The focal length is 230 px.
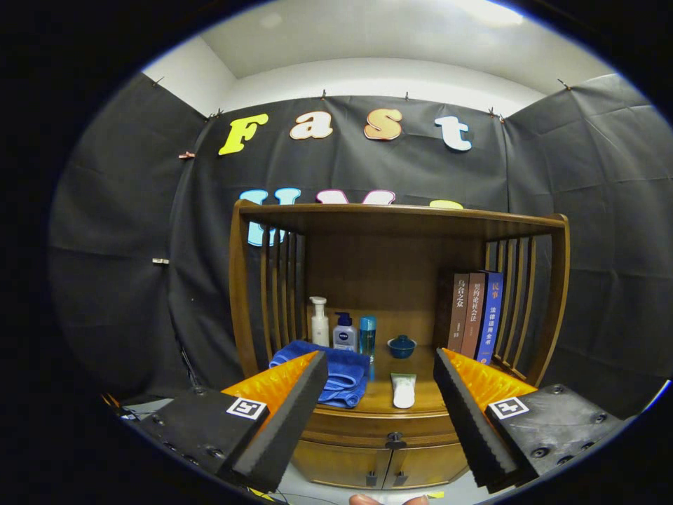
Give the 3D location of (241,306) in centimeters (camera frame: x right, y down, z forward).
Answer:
(-15.7, 9.7, 34.1)

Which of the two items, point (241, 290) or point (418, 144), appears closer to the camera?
point (241, 290)

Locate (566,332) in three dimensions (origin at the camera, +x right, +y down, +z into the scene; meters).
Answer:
(0.871, 0.357, 0.491)

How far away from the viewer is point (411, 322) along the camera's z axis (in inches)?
23.88

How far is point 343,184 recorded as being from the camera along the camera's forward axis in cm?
104.7

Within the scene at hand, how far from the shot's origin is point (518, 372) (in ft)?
1.012

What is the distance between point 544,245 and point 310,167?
1.177 m

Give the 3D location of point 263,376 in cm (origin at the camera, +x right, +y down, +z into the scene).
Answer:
(-4.4, 7.5, 10.3)

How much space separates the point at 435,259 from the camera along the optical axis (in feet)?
1.982

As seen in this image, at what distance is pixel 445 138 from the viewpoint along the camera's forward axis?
999 mm

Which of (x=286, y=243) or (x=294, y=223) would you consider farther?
(x=286, y=243)

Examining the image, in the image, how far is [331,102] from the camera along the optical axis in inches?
44.61

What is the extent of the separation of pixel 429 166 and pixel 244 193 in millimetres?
935

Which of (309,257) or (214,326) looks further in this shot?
(214,326)

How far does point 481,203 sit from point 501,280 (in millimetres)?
718

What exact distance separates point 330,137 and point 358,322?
103.9 centimetres

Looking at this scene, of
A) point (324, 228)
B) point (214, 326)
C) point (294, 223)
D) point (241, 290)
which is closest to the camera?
point (241, 290)

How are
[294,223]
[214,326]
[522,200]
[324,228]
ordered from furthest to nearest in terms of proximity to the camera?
[214,326]
[522,200]
[324,228]
[294,223]

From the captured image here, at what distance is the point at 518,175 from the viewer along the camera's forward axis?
87.7cm

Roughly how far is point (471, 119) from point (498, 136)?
0.207m

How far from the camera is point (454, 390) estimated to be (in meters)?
0.083

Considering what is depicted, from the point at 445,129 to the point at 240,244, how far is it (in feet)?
4.128

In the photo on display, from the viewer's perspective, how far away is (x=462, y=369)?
0.098 meters
